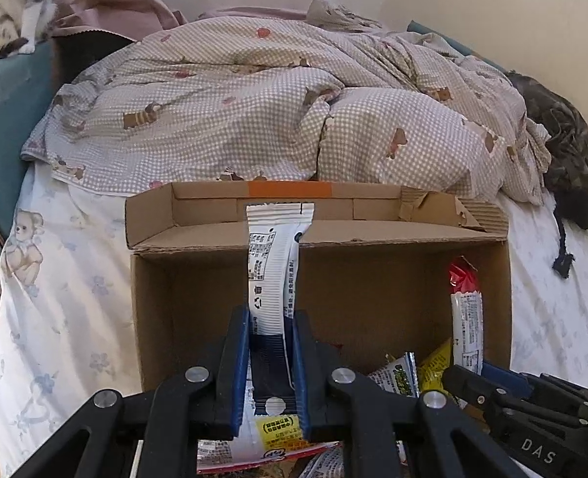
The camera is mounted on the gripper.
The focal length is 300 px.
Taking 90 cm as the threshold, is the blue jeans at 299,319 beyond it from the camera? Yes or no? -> I don't see any blue jeans in this image.
